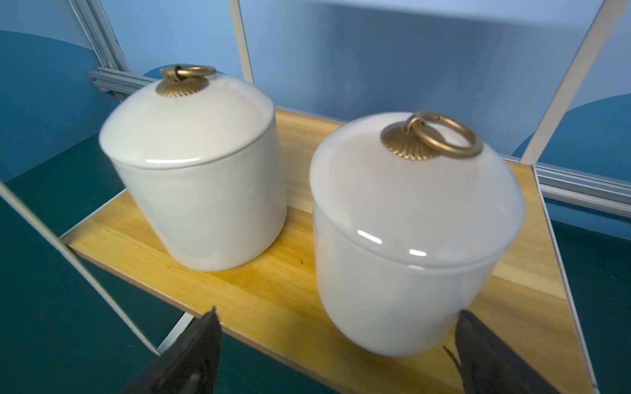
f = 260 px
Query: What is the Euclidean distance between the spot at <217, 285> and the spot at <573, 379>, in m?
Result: 0.186
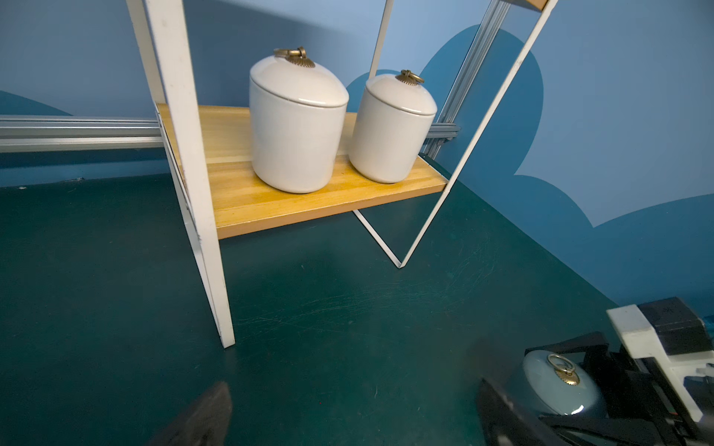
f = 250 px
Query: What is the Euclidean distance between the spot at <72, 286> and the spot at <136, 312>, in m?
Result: 0.075
